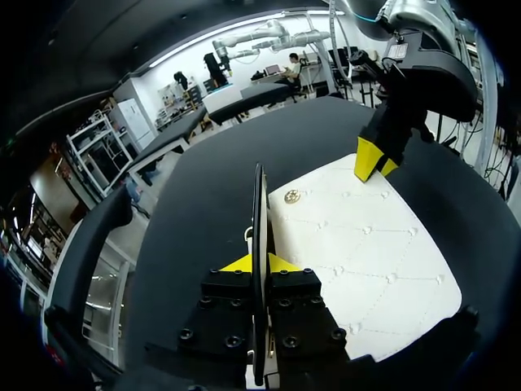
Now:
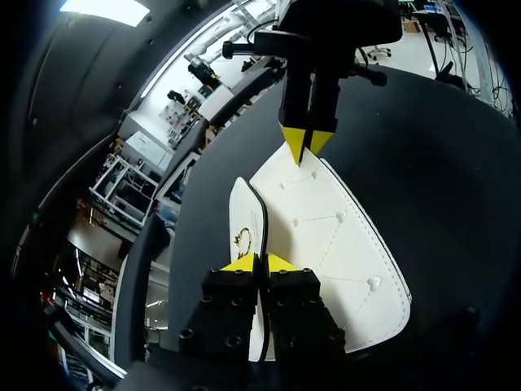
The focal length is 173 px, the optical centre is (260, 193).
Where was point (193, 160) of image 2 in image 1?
[179, 147]
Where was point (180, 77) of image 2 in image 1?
[192, 62]
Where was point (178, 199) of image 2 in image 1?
[150, 181]
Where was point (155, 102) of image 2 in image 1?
[160, 77]
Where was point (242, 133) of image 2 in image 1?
[256, 136]
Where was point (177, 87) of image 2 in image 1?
[185, 71]
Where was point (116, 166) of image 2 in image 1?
[99, 125]
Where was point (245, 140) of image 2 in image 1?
[259, 144]
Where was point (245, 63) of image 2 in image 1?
[257, 73]
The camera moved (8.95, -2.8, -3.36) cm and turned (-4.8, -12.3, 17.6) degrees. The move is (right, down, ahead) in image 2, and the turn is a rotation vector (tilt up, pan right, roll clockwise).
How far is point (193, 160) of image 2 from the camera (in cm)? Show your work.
In image 1: (179, 147)
Lens distortion: too large to triangulate
Depth by eye ≈ 140.0 cm
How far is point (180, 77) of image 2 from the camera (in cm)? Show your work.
In image 1: (192, 62)
Lens distortion: too large to triangulate
Depth by eye ≈ 399.7 cm
